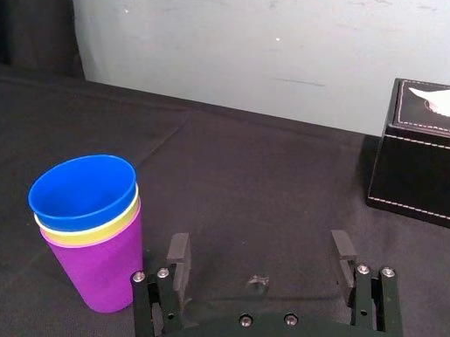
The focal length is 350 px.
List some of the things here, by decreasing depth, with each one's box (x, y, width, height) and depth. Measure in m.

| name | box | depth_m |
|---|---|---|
| blue cup | [28, 155, 108, 76] | 0.248 |
| purple cup | [40, 206, 102, 107] | 0.217 |
| yellow cup | [34, 186, 106, 60] | 0.196 |

